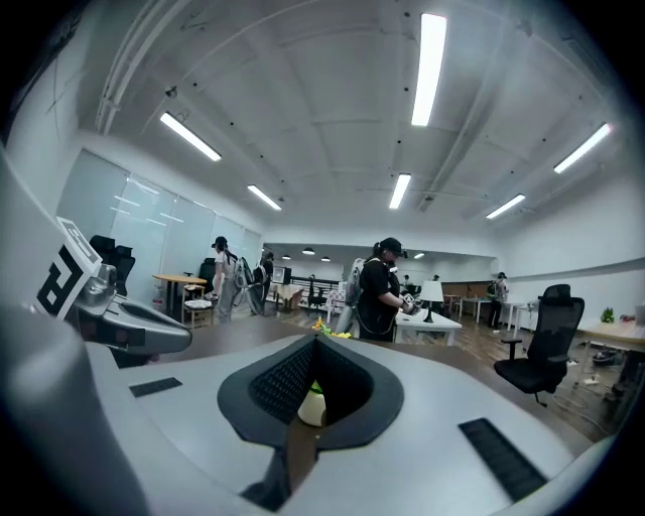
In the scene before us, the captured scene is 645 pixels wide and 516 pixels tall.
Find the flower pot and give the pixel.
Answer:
(312, 404)

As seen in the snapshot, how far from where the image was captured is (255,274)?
120.41 inches

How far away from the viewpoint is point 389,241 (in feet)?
4.116
